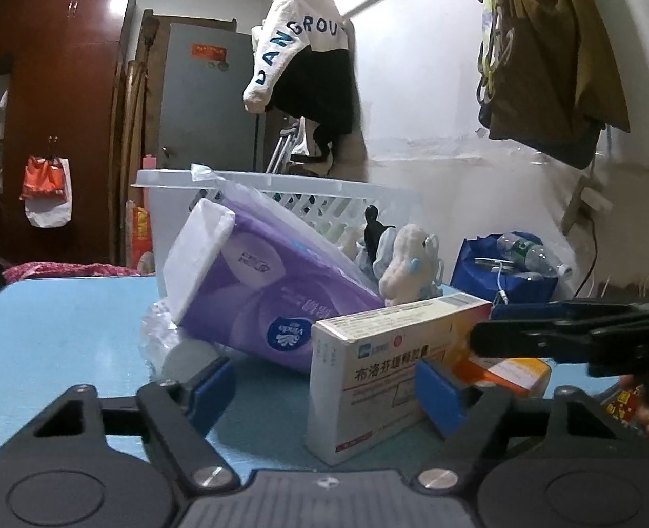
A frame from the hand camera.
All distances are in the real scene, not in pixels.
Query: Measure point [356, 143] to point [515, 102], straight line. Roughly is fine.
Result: 97 cm
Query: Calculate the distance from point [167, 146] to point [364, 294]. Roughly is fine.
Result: 268 cm
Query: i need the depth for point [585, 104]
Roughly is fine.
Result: 50 cm
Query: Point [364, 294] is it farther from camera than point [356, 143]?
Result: no
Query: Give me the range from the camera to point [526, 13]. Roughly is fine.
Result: 55 cm
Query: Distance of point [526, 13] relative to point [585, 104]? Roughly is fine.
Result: 23 cm
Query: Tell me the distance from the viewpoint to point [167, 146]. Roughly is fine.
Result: 250 cm
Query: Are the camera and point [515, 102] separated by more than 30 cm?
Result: yes
